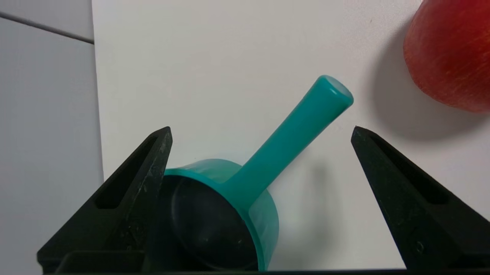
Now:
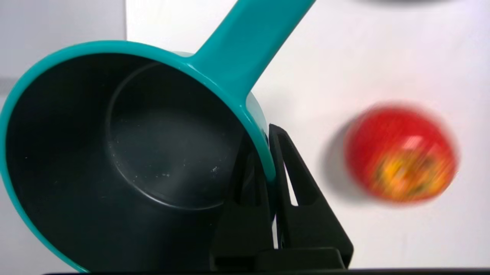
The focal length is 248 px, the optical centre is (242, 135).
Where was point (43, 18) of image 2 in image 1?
out of view
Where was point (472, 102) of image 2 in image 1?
out of view
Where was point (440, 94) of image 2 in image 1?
out of view
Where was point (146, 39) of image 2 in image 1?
out of view
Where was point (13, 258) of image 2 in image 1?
out of view
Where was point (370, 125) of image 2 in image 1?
out of view
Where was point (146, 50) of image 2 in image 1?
moved
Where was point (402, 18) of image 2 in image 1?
out of view
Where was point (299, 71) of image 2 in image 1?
out of view
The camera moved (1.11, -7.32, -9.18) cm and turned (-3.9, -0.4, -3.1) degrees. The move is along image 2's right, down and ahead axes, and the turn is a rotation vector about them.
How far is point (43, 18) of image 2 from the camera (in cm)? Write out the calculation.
Same point in image 1: out of view, so can't triangulate
Depth ≈ 37.4 cm
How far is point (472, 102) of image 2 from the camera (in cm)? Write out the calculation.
Same point in image 1: out of view, so can't triangulate
Depth ≈ 20.5 cm
